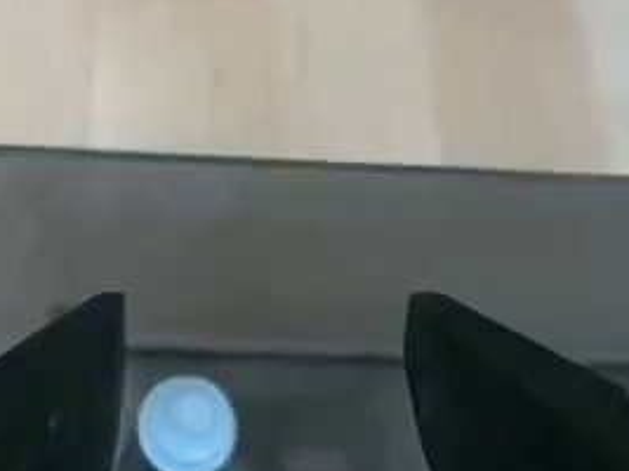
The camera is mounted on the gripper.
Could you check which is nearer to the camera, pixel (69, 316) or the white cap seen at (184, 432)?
pixel (69, 316)

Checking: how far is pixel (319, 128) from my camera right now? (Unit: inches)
8.2 in

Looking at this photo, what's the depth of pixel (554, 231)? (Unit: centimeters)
13.6 cm

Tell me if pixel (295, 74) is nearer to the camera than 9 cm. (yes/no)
no

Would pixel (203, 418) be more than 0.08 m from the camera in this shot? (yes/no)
yes

